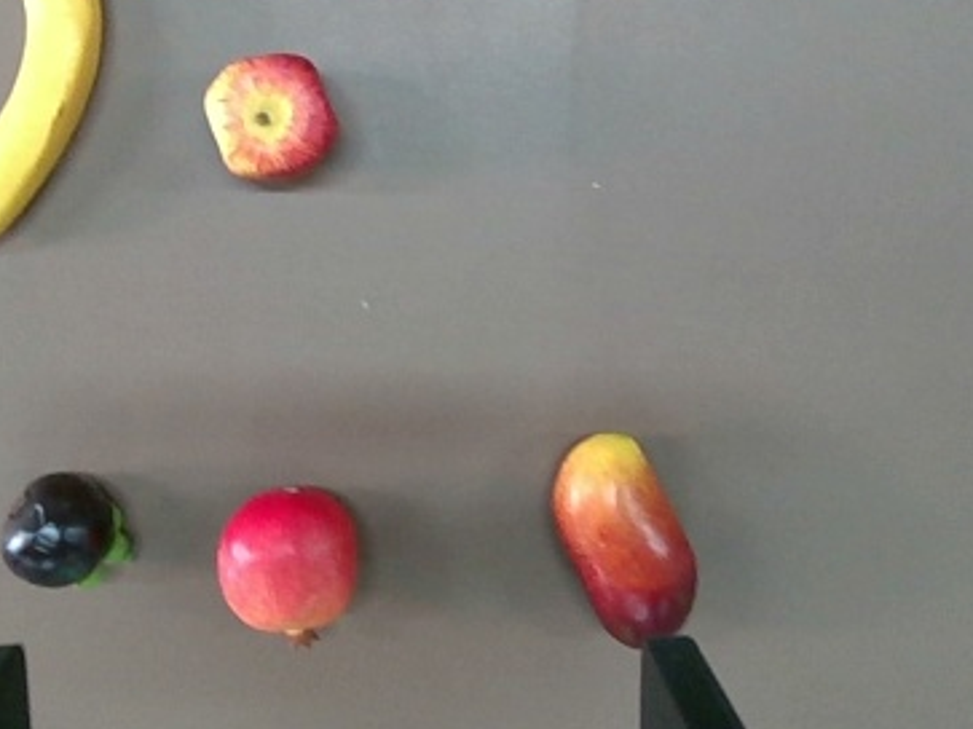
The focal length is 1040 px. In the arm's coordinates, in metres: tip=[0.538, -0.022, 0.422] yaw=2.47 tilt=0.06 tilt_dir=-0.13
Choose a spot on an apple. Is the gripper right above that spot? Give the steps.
Apple: pixel (272, 116)
Where the gripper would land: (429, 291)
Offset right in the picture ~ -0.076 m
Offset up in the picture ~ 0.097 m
Picture right, in the arm's axes = (cos(yaw), sin(yaw)) = (cos(2.47), sin(2.47)) = (-0.783, 0.622)
Picture up, in the arm's axes = (-sin(yaw), cos(yaw)) = (-0.622, -0.783)
Move = offset right * picture right + offset up * picture up = -0.076 * (-0.783, 0.622) + 0.097 * (-0.622, -0.783) = (-0.001, -0.123) m
New position = tip + move = (0.538, -0.022) + (-0.001, -0.123) = (0.537, -0.145) m
Distance to move = sqrt((-0.001)**2 + (-0.123)**2) = 0.123 m
Lined up (within 0.02 m)? 0.123 >= 0.02, so no
